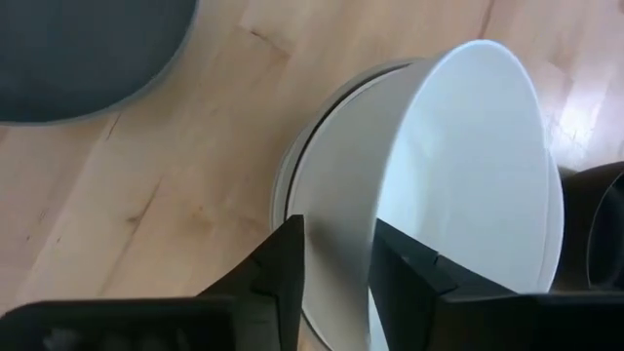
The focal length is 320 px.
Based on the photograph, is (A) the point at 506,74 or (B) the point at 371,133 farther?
(A) the point at 506,74

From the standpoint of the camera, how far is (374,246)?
9.2 centimetres

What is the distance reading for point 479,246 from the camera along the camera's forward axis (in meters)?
0.17

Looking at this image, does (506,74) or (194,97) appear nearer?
(506,74)

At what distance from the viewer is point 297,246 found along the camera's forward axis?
82 mm

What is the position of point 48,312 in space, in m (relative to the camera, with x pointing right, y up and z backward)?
(-0.028, -0.015, -0.034)

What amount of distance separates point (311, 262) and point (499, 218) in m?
0.12

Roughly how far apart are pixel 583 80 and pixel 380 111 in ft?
1.14

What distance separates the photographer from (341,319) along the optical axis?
0.11 m

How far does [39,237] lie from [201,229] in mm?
96

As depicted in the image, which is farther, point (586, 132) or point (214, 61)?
point (586, 132)

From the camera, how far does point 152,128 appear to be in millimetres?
212

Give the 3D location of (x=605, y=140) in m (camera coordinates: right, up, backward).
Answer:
(0.315, 0.035, -0.333)

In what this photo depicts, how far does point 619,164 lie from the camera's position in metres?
0.27

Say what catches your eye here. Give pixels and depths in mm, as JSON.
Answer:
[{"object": "tilted top white bowl", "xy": [458, 185], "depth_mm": 174}]

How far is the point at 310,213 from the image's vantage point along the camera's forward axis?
0.12 metres

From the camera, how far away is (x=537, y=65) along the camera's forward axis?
1.003ft

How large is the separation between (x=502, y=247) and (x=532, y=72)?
223mm
